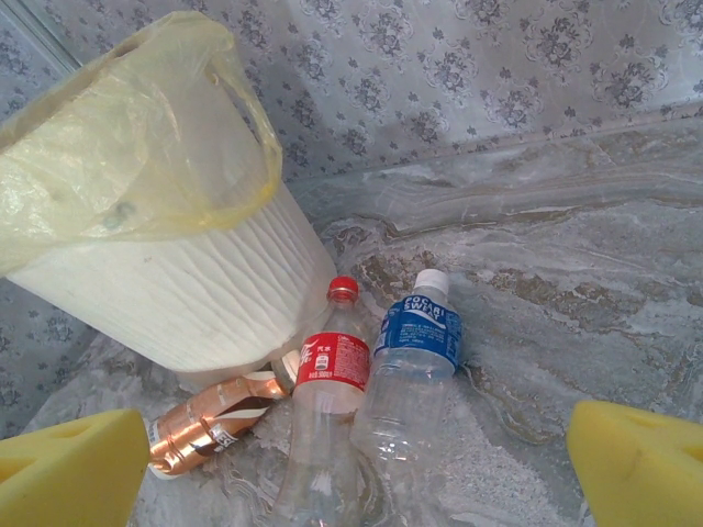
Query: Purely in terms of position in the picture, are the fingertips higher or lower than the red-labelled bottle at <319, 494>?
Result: higher
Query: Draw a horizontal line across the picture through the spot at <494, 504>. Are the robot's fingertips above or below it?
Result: above
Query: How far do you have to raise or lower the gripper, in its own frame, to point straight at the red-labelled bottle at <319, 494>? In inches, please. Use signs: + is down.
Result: 9.5
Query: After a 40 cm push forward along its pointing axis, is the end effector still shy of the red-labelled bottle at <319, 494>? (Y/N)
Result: N
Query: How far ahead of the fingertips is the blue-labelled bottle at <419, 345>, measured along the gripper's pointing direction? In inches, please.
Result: 7.7
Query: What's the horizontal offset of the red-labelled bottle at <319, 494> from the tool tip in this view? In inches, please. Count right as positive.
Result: -1.1
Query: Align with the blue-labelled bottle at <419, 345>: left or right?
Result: right
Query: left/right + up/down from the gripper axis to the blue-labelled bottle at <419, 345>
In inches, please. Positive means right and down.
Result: 1.9, 4.7
